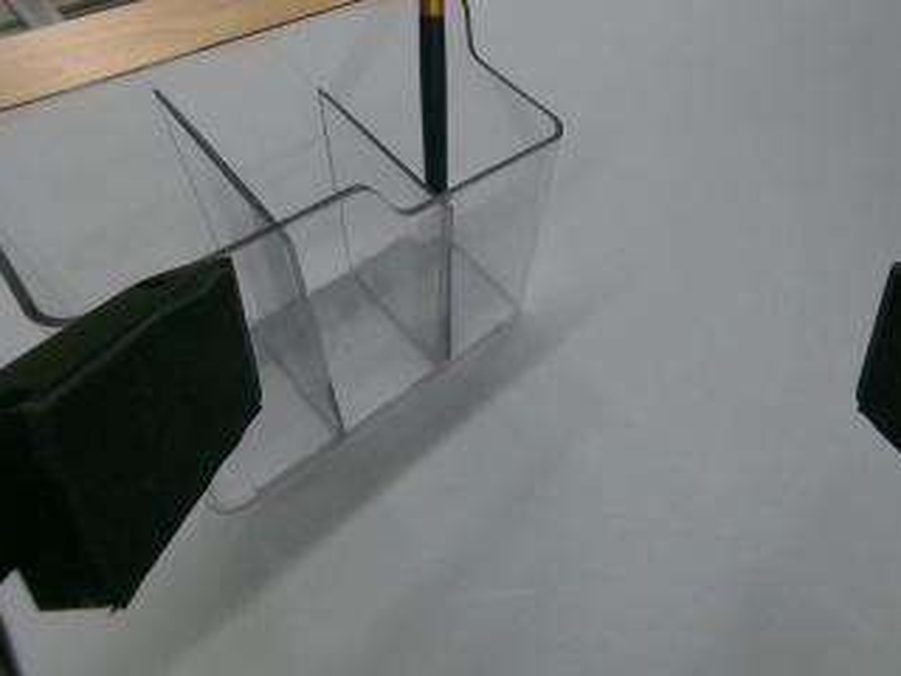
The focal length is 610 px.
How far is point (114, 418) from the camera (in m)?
0.06
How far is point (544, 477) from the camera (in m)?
0.20
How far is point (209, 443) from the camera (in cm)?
7.6
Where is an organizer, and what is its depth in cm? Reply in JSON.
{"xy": [319, 204], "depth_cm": 12.2}
